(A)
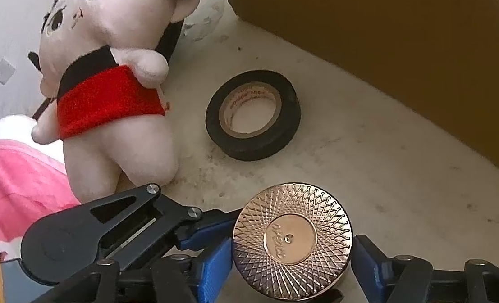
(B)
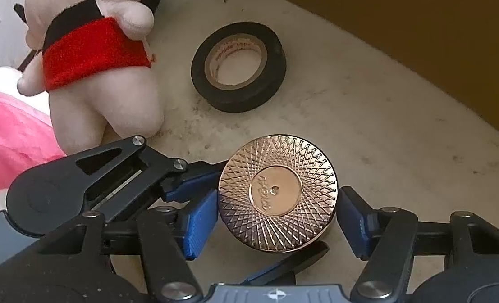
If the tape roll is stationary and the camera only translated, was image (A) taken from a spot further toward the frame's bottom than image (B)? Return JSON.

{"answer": "no"}

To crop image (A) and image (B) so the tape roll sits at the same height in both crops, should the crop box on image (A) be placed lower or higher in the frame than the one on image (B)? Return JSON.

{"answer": "lower"}

